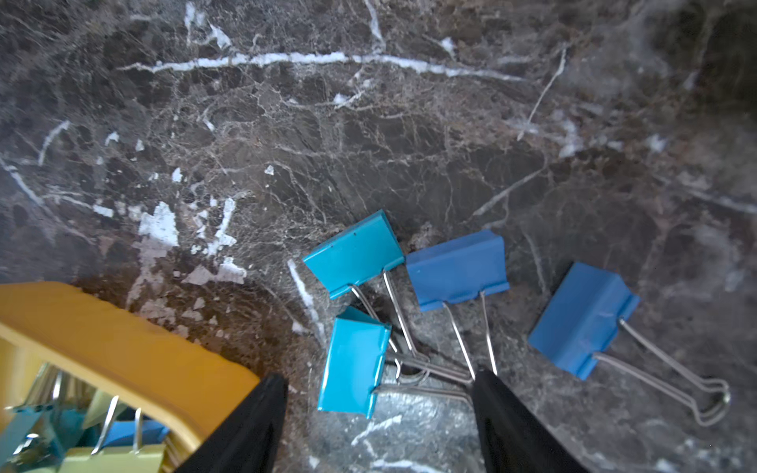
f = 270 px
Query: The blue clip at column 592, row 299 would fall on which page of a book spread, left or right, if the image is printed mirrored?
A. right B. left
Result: B
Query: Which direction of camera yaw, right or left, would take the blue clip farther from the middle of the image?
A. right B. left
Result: B
